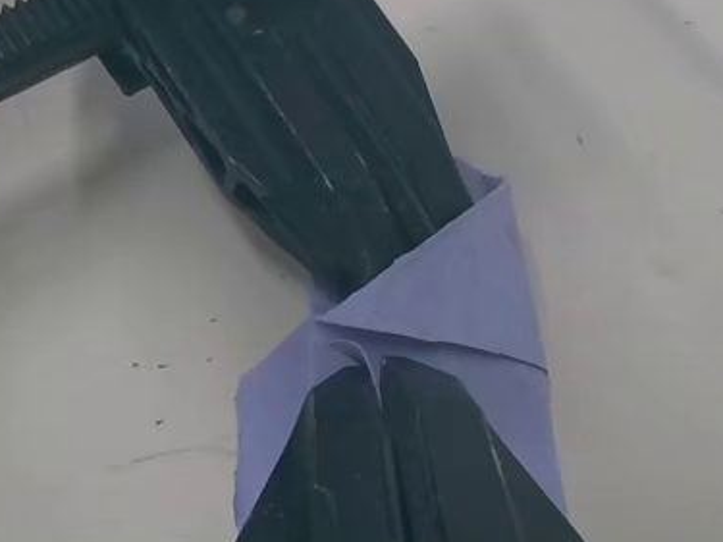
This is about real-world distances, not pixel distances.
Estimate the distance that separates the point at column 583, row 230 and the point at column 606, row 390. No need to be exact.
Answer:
3cm
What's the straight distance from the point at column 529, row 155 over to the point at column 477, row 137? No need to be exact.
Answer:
1cm
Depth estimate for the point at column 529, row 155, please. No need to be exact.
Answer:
15cm
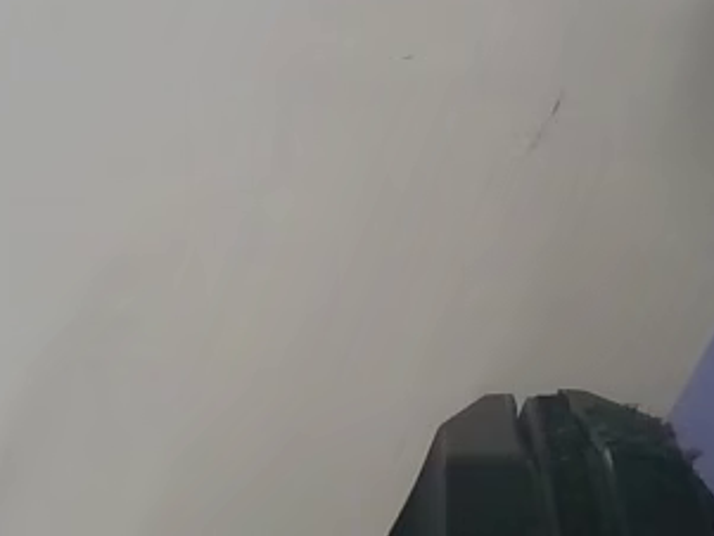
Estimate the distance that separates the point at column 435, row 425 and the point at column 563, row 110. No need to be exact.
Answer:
5cm
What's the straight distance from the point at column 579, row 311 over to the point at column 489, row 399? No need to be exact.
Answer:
2cm
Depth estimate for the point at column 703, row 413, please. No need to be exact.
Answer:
9cm
